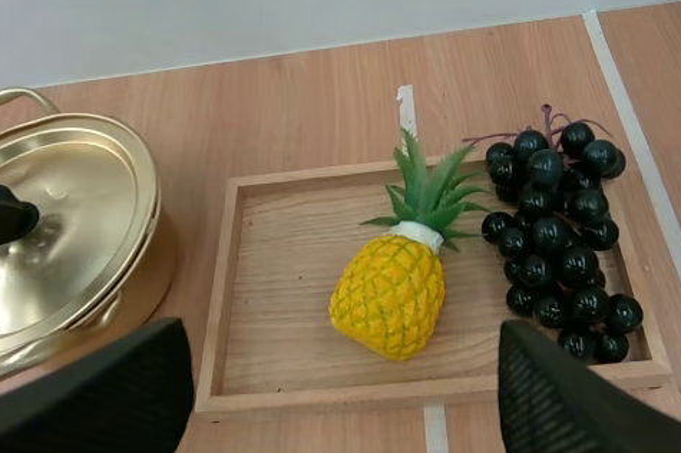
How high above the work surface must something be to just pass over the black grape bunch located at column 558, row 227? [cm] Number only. 7.0
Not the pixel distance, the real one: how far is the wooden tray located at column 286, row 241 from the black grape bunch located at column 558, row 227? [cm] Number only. 18.3
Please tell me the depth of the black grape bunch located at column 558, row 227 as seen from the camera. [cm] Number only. 30.5
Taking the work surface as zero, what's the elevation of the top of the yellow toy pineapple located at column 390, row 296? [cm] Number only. 6.7
